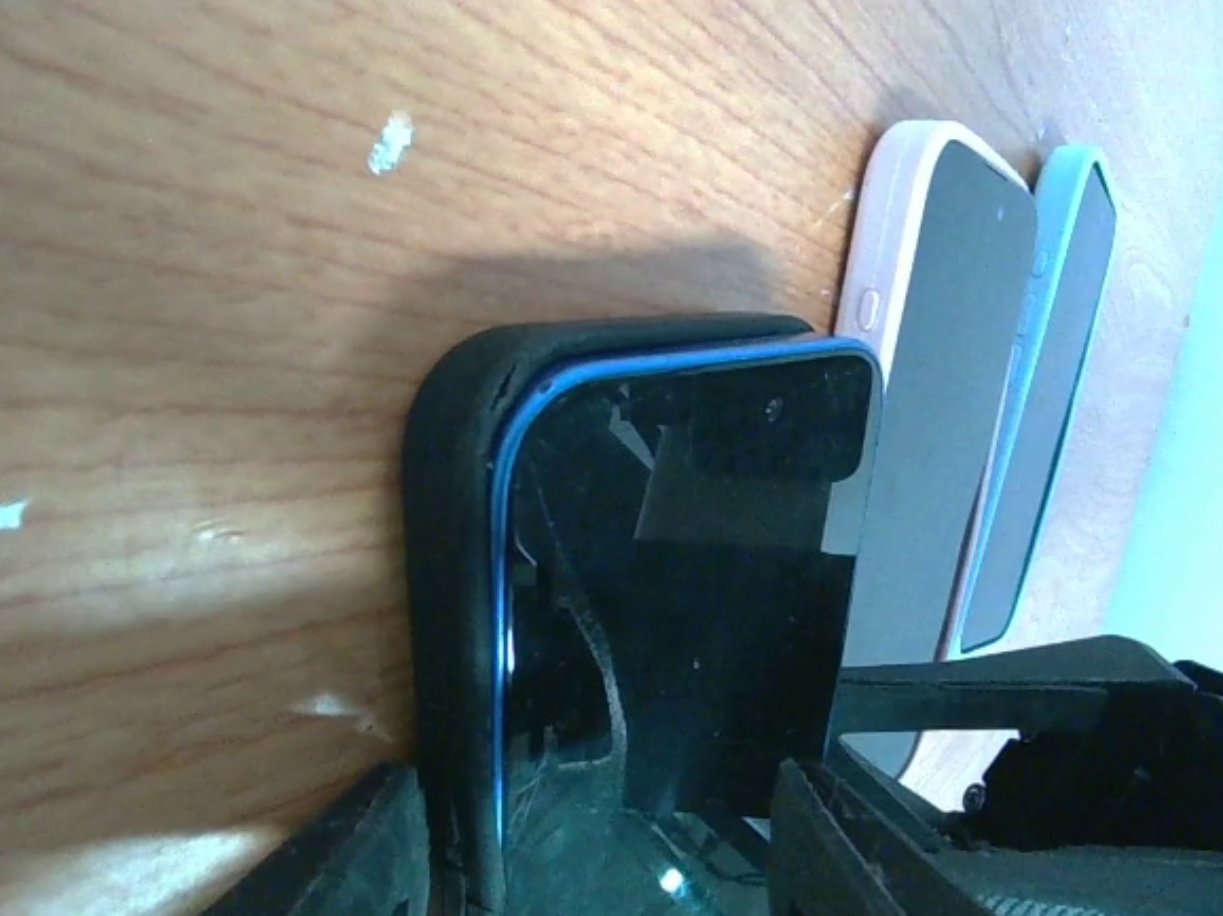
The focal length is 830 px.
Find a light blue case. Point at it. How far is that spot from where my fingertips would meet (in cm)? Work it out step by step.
Where the fingertips would meet: at (597, 813), depth ~ 9.5 cm
Light blue case: at (980, 623), depth ~ 25.5 cm
Ahead = object depth - fingertip depth = 25.5 - 9.5 = 16.0 cm
Right of the fingertips ~ 12.1 cm
Down from the fingertips ~ 0.0 cm
Straight-line distance = sqrt(ahead**2 + right**2 + down**2) = sqrt(16.0**2 + 12.1**2 + 0.0**2) = 20.1 cm
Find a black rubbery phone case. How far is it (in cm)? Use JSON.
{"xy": [481, 379], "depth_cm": 7.9}
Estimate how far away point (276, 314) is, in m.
0.07
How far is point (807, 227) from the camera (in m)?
0.14
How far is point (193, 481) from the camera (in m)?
0.07
